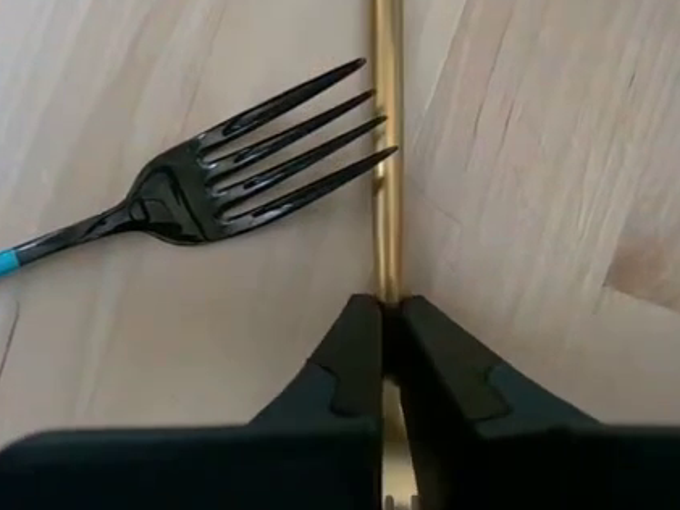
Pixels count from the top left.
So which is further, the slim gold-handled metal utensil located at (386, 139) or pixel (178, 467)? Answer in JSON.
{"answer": "slim gold-handled metal utensil located at (386, 139)"}
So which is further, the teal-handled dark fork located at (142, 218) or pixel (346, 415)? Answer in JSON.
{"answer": "teal-handled dark fork located at (142, 218)"}
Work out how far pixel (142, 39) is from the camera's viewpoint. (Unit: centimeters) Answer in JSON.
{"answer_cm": 10.2}
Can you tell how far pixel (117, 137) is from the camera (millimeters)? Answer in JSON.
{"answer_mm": 102}
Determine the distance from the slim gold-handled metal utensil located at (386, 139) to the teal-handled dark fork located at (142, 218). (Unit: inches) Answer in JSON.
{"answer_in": 1.9}
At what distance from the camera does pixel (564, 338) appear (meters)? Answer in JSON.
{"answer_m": 0.106}
